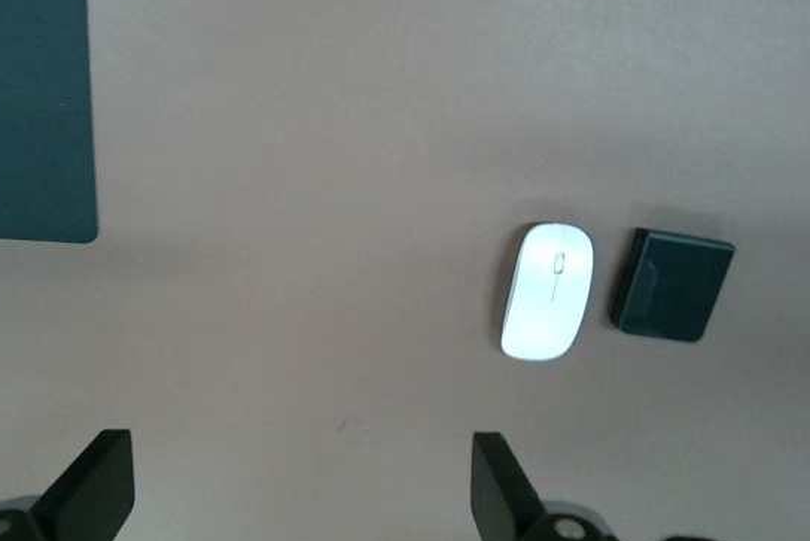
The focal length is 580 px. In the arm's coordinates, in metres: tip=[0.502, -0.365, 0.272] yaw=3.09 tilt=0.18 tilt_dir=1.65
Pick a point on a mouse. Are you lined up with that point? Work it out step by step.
Mouse: pixel (547, 304)
Where the gripper would land: (315, 229)
Error right in the image ≈ 0.173 m
Error up in the image ≈ -0.058 m
Image right, in the arm's axes = (cos(yaw), sin(yaw)) = (cos(3.09), sin(3.09)) = (-0.999, 0.052)
Image up, in the arm's axes = (-sin(yaw), cos(yaw)) = (-0.052, -0.999)
Move = error right × image right + error up × image up = 0.173 × (-0.999, 0.052) + (-0.058) × (-0.052, -0.999) = (-0.170, 0.067) m
Goal = tip + move = (0.502, -0.365) + (-0.170, 0.067) = (0.332, -0.298) m
Distance to move = √((-0.170)² + 0.067²) = 0.183 m
Lined up (within 0.02 m)? 0.183 ≥ 0.02, so no
